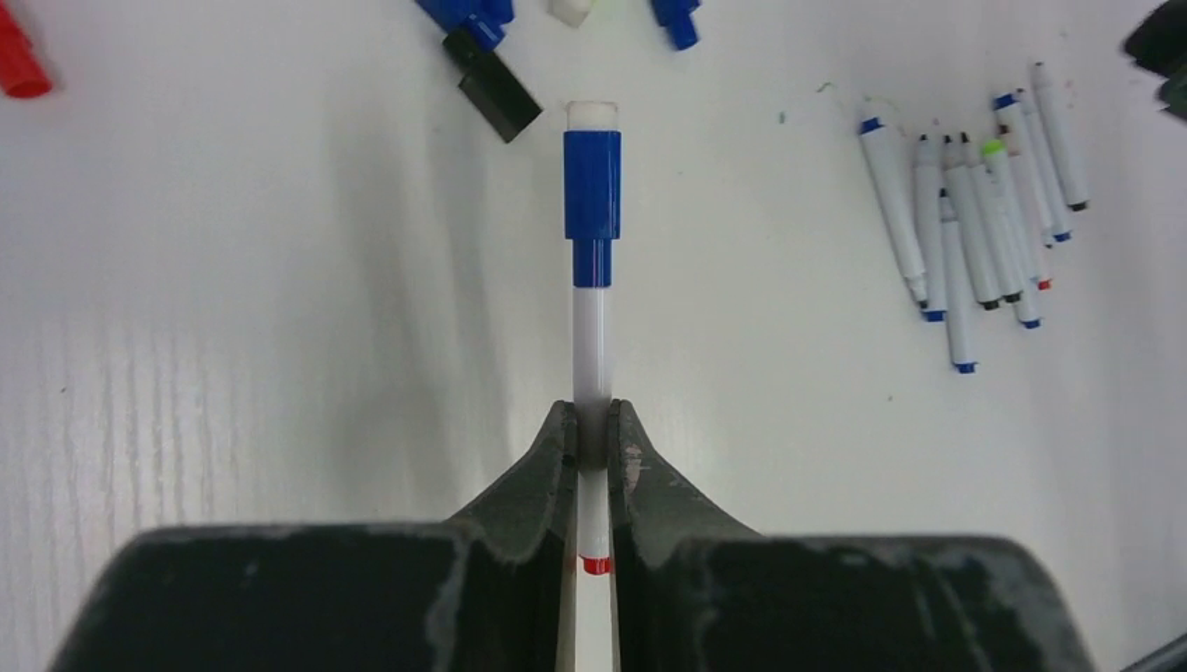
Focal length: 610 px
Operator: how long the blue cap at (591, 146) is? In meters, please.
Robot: 0.034 metres
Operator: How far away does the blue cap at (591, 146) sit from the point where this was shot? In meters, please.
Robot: 0.132 metres
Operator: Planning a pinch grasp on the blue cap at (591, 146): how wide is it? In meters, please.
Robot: 0.012 metres
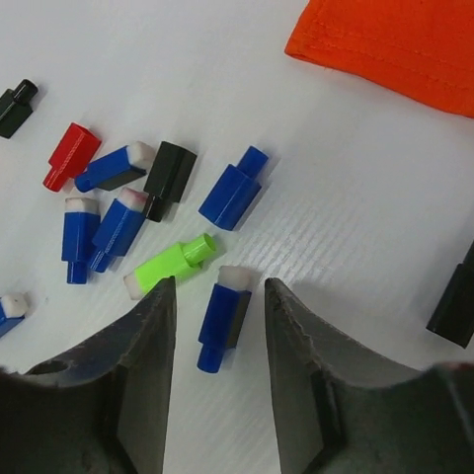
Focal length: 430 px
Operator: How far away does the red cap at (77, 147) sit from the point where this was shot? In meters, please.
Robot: 0.200 metres
